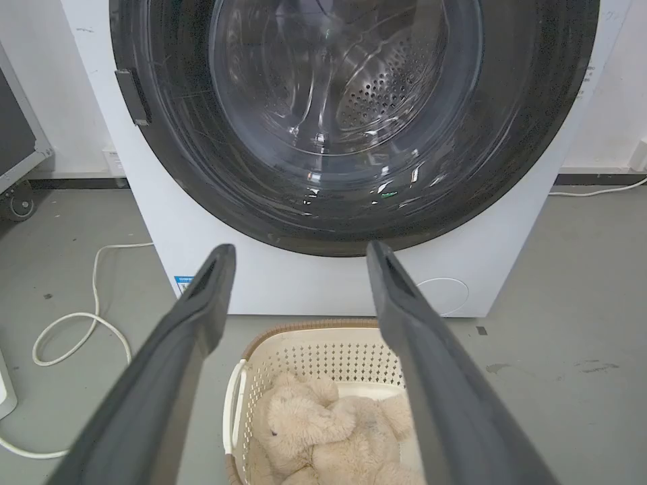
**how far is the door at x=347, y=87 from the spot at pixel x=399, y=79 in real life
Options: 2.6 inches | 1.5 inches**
2.6 inches

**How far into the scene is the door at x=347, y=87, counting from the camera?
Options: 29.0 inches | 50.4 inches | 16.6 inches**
16.6 inches

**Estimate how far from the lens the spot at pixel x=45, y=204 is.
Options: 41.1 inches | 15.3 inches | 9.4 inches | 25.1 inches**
41.1 inches

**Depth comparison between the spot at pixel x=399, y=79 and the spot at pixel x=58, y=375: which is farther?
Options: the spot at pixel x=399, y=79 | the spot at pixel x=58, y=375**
the spot at pixel x=58, y=375

